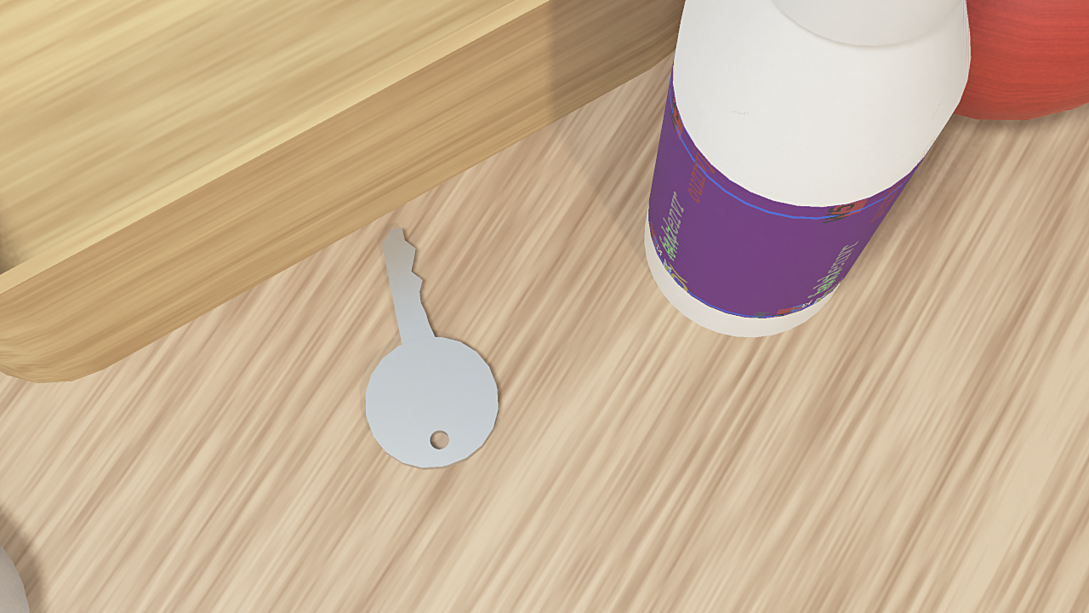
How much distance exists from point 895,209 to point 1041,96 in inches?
1.75

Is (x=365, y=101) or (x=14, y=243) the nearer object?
(x=365, y=101)

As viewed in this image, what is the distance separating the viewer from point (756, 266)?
0.243 metres

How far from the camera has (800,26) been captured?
179mm

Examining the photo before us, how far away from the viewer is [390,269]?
0.290 metres

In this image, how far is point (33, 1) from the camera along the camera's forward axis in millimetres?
309

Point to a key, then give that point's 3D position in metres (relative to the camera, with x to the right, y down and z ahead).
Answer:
(427, 380), at (-0.024, 0.016, 0.282)

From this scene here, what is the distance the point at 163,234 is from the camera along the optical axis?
9.75 inches

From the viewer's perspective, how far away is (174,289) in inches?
10.68

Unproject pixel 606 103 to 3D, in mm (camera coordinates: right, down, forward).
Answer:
(14, -45, 303)

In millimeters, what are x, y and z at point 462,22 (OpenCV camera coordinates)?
(-19, -64, 306)

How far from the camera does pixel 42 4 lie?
30.8cm

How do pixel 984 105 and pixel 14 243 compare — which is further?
pixel 14 243

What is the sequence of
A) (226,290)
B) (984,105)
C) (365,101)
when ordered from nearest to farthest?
(365,101)
(984,105)
(226,290)

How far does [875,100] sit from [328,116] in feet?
0.333

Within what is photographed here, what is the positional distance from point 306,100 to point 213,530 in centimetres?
9.6

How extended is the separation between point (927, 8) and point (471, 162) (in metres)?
0.143

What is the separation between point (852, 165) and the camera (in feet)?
0.649
